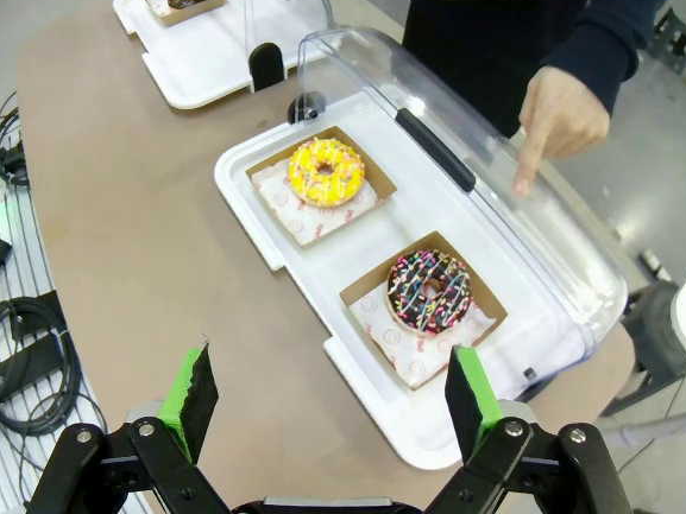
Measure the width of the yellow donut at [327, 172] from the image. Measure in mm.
Around 94 millimeters across.

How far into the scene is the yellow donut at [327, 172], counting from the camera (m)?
Its depth is about 0.53 meters.

